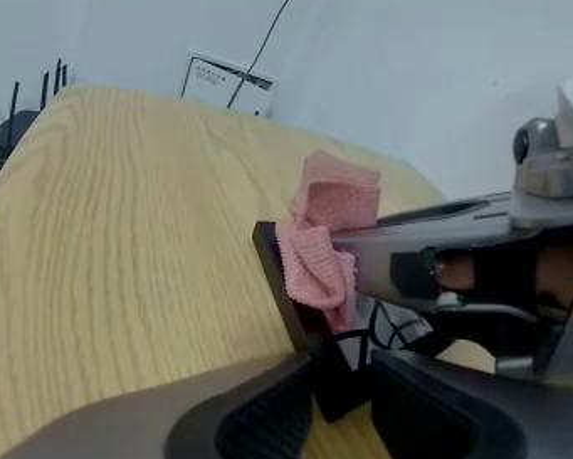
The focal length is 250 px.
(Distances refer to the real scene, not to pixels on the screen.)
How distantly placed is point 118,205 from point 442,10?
0.727 m

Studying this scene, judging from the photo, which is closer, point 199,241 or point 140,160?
point 199,241

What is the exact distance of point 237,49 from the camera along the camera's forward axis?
29.10 inches

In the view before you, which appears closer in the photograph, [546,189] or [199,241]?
[546,189]

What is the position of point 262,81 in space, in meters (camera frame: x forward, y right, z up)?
(0.847, -0.100, 0.531)

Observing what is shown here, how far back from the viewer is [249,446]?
0.061 metres

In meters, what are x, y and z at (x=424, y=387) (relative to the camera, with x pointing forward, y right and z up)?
(0.061, 0.039, -0.048)

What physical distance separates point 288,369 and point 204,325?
0.148ft

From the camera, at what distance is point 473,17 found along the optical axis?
0.354 metres

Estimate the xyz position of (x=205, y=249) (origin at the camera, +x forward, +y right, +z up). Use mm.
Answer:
(144, -46, -11)

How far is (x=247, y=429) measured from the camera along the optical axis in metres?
0.061

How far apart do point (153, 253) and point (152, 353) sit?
0.053 meters

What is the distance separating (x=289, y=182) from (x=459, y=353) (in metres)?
0.205

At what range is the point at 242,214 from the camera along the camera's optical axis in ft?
0.585

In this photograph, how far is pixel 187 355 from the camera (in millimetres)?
99

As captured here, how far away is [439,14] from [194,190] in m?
0.679

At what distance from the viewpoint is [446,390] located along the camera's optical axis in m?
0.056

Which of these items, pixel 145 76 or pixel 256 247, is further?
pixel 145 76

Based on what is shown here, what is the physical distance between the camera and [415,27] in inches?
18.64

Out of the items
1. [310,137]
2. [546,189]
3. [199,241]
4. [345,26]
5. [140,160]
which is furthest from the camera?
[345,26]

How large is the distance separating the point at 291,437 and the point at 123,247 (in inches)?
4.58

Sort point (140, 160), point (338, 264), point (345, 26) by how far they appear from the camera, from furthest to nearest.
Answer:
point (345, 26), point (140, 160), point (338, 264)

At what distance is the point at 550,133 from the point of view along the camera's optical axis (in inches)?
2.48
